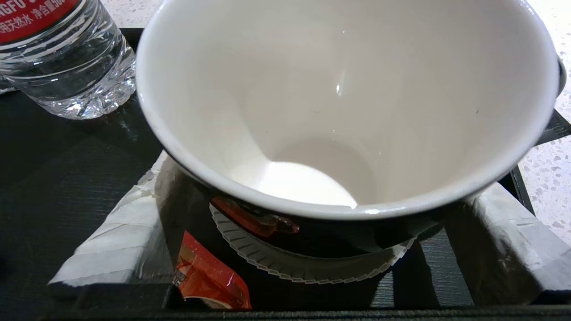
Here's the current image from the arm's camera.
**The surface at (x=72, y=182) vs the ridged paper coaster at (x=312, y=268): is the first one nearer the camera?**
No

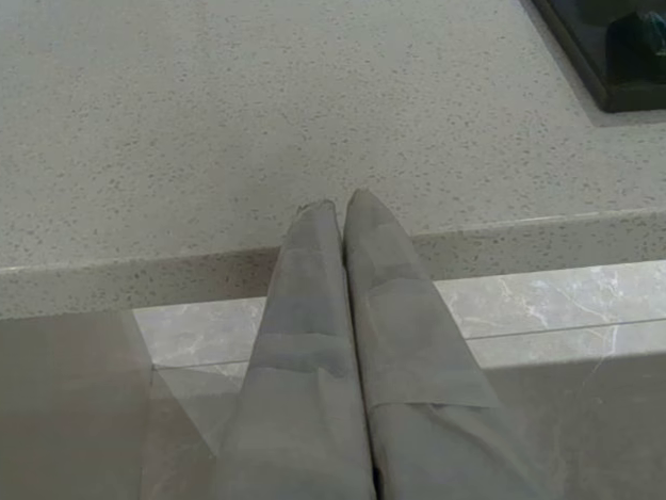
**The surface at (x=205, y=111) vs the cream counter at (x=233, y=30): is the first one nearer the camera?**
Yes

